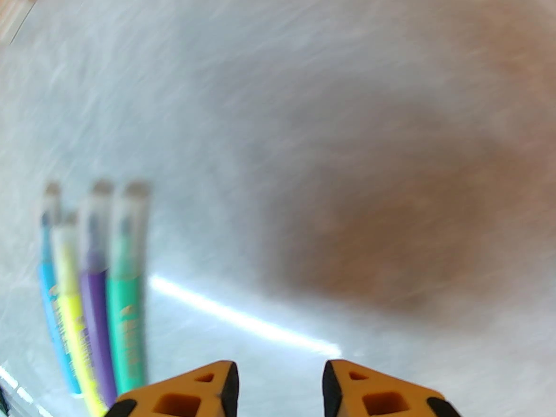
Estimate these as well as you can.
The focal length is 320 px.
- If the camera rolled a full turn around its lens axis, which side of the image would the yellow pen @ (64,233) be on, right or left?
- left
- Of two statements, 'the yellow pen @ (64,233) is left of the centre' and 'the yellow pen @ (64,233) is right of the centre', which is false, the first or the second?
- the second
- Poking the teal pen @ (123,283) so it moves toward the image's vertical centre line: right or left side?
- left
